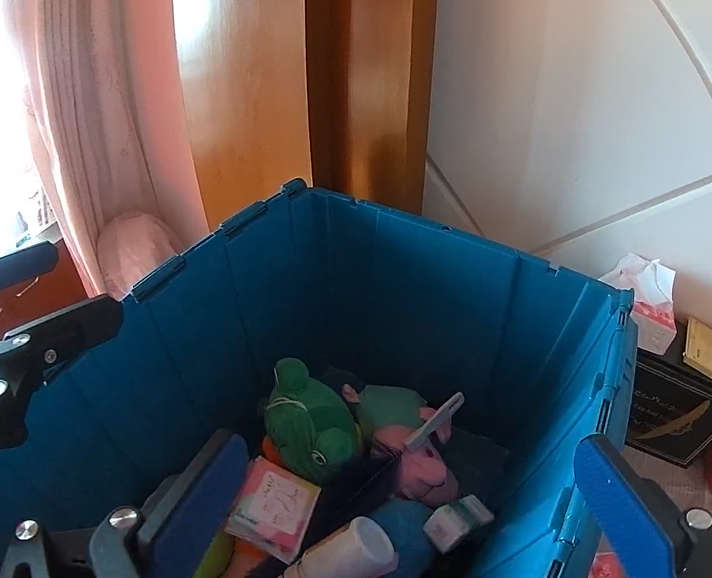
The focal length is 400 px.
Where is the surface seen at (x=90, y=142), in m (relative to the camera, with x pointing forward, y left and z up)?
(0.946, 0.821, 0.457)

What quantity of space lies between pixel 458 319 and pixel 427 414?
0.132 metres

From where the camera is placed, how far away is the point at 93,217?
3.347ft

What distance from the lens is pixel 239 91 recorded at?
0.522 metres

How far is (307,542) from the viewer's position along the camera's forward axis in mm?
333

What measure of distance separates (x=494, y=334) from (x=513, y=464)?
0.543 feet

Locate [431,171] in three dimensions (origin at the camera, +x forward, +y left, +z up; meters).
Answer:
(0.599, -0.115, 0.187)

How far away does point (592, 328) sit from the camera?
0.338 metres

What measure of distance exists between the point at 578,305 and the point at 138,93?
1.287 meters

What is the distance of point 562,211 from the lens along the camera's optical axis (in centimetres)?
50.2

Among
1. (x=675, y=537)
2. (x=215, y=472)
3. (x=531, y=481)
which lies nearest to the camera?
(x=675, y=537)

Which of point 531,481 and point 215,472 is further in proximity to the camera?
point 531,481

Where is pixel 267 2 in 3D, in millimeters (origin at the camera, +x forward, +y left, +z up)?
(408, 129, 374)

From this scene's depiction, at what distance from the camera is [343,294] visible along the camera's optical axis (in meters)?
0.529

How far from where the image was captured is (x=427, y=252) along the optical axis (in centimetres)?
42.4

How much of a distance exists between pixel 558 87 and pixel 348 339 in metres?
0.454

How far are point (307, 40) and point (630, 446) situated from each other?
0.740 m

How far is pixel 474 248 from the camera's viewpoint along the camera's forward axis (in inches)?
15.29

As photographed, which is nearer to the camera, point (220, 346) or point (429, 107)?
point (220, 346)

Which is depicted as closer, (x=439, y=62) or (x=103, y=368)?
(x=103, y=368)

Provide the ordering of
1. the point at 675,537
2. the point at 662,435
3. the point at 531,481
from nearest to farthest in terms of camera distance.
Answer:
1. the point at 675,537
2. the point at 531,481
3. the point at 662,435

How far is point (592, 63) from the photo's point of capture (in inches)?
14.41

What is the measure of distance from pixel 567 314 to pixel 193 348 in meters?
0.392
